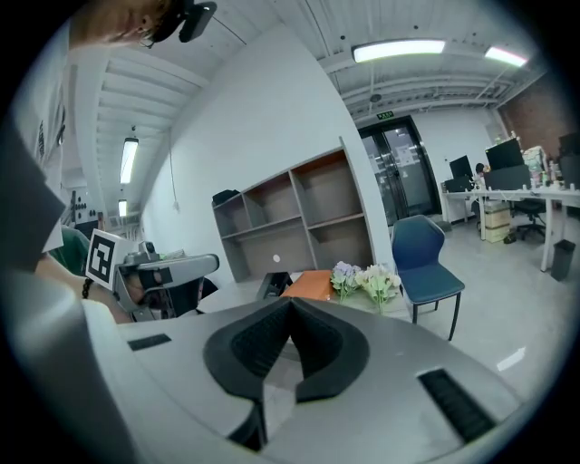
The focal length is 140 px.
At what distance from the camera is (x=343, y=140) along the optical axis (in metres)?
0.571

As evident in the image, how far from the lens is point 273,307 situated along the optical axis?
0.084m

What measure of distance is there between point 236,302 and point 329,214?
0.663 m

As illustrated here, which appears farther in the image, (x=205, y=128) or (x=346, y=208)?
(x=205, y=128)

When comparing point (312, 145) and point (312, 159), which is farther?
point (312, 145)

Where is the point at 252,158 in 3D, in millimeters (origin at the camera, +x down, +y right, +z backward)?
(-448, -247, -806)

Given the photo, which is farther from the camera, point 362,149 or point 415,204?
point 415,204

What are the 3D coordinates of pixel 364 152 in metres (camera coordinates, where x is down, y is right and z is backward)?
(-0.349, 0.344, -0.543)

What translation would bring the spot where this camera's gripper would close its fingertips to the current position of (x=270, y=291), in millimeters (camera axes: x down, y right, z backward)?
(225, -82, -455)

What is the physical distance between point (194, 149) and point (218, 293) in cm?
134.8

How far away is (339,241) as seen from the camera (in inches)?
26.54

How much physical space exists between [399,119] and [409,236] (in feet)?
10.688

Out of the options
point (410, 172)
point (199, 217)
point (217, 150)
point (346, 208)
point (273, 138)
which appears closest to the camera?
point (346, 208)

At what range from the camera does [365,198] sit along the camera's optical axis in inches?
22.86

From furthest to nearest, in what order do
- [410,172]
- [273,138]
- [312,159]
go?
1. [410,172]
2. [273,138]
3. [312,159]

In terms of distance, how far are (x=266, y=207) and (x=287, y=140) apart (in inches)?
15.97

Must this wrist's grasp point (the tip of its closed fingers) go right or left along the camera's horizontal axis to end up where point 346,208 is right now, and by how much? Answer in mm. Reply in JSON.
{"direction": "right", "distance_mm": 278}

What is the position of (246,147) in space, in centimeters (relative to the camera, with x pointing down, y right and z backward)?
(-54.0, -30.0, -81.4)

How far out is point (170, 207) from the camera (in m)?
1.510

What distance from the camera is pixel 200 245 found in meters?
1.251

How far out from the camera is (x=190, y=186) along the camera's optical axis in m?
1.184

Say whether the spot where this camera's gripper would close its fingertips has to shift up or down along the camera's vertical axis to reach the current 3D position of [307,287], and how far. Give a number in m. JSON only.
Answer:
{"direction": "down", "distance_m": 0.167}

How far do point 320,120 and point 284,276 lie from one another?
0.810 meters

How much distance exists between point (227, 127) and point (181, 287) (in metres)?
1.165

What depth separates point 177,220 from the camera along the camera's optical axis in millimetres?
1456

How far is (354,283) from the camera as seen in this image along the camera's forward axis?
46.5cm

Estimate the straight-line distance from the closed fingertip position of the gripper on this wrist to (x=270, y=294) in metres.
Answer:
0.504
